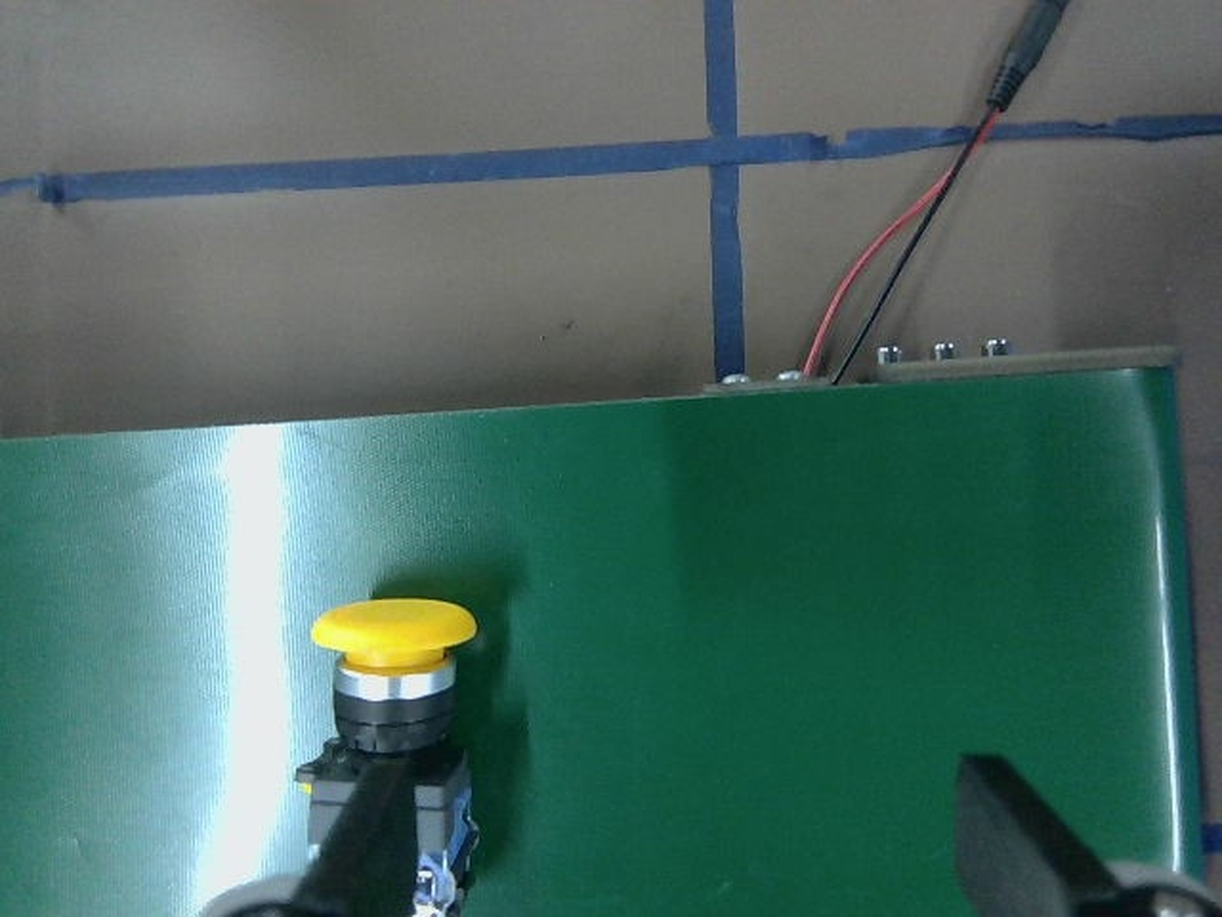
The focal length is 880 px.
Question: For my lab report, what is the width of the yellow-capped button at pixel (384, 635)?
Answer: Approximately 19 millimeters.

Question: What is the maximum extent of the yellow-capped button at pixel (384, 635)?
Answer: That's around 42 millimeters.

Question: So how far away from us is the yellow-capped button at pixel (384, 635) in this picture?
Answer: I'd estimate 225 millimeters.

